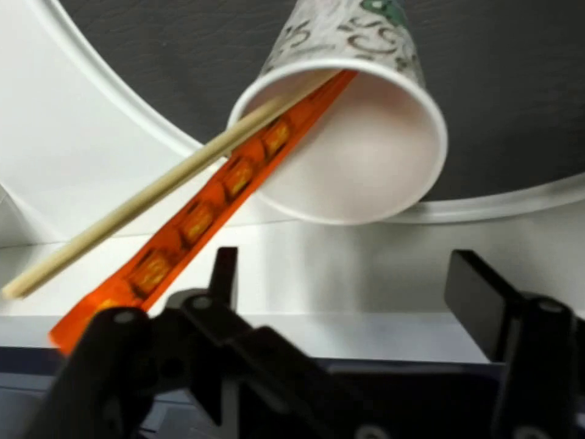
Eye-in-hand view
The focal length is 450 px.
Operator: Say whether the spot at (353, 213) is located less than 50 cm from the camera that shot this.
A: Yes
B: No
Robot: A
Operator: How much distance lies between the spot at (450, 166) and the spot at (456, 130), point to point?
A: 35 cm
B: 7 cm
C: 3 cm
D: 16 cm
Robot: C
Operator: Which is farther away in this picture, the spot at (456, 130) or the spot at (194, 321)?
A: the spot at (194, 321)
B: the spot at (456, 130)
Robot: B
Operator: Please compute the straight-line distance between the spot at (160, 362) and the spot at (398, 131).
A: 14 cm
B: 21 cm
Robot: A
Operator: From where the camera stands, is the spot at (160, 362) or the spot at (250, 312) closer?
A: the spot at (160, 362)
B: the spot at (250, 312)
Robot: A
